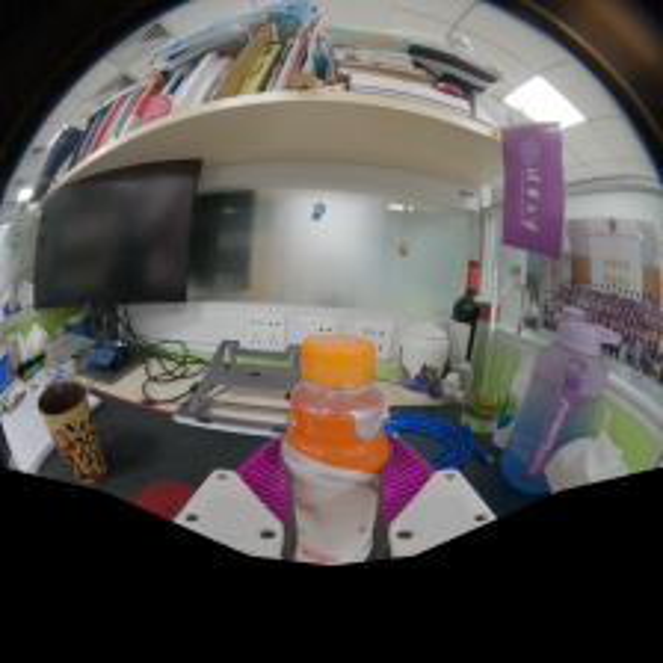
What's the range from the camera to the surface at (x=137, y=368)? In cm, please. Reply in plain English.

Along the camera's viewing axis, the surface at (x=137, y=368) is 47.2 centimetres out.

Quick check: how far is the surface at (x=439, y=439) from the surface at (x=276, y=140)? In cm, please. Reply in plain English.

From the surface at (x=439, y=439) to the surface at (x=276, y=140) it is 57.4 centimetres.

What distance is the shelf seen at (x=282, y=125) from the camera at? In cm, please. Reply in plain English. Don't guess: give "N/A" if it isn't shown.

The shelf seen at (x=282, y=125) is at a depth of 31.1 centimetres.

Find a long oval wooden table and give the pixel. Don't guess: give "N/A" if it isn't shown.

N/A

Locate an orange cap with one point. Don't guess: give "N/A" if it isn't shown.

(x=338, y=362)

